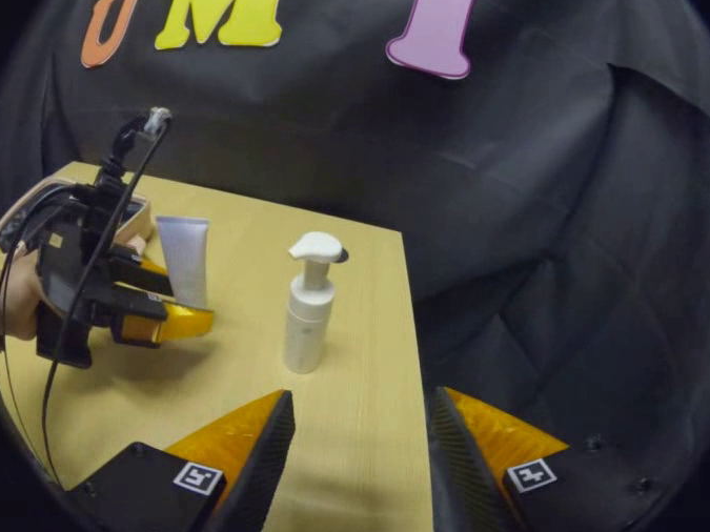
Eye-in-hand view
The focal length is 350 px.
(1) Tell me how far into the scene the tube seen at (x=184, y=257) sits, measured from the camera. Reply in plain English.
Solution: The estimated depth of the tube seen at (x=184, y=257) from the camera is 32.6 cm.
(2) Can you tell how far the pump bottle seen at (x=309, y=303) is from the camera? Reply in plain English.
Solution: The estimated depth of the pump bottle seen at (x=309, y=303) from the camera is 32.8 cm.
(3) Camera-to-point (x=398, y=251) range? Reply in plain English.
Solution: Looking through the camera, point (x=398, y=251) is about 70.0 cm away.
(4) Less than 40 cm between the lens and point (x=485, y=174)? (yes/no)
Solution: no
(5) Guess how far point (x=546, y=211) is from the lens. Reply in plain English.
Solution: The camera is separated from point (x=546, y=211) by 76.5 cm.
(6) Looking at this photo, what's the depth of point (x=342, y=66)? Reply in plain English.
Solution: As far as I can tell, point (x=342, y=66) is 55.0 cm from the camera.
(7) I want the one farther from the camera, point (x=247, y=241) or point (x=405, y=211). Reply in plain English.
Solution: As for point (x=247, y=241) and point (x=405, y=211), the farther away is point (x=405, y=211).
